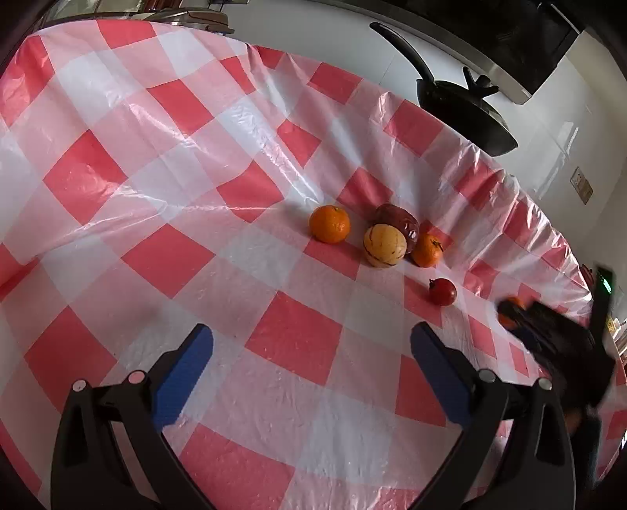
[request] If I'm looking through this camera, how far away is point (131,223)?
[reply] Approximately 155 millimeters
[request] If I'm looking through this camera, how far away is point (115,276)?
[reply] Approximately 125 millimeters
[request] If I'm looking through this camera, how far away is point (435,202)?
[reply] Approximately 275 millimeters
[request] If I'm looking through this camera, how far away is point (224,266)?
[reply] Approximately 175 millimeters
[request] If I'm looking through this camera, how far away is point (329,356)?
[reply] Approximately 156 millimeters
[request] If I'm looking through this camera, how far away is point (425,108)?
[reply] Approximately 446 millimeters
